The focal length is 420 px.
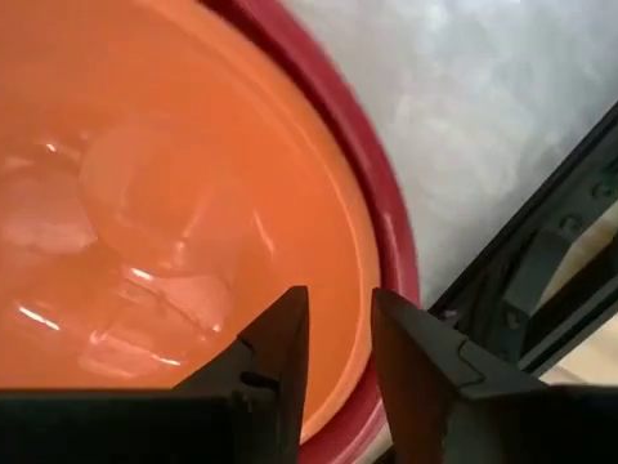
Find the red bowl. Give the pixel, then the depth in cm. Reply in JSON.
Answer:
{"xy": [397, 232], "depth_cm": 13.7}

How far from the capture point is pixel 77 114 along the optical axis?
17.9 cm

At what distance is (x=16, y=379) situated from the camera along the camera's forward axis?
0.634 feet

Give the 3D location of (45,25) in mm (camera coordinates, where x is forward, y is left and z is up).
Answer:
(155, 101, 80)

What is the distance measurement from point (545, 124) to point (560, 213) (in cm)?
3.8

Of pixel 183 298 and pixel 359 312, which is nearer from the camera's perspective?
pixel 359 312

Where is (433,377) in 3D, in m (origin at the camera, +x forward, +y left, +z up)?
(0.068, -0.020, -0.023)

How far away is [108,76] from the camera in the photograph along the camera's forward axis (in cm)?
16.7

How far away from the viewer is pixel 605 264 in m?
0.199

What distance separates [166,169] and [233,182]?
33mm

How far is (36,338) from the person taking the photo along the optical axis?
0.659 feet

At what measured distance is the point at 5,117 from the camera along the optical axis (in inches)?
6.98

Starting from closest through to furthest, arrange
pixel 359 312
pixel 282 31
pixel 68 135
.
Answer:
pixel 282 31 < pixel 359 312 < pixel 68 135

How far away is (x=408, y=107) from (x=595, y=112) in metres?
0.075

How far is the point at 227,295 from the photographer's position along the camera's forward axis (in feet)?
0.644

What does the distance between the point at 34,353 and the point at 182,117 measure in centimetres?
13.9

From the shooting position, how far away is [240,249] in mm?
190

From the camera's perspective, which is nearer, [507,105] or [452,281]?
[507,105]
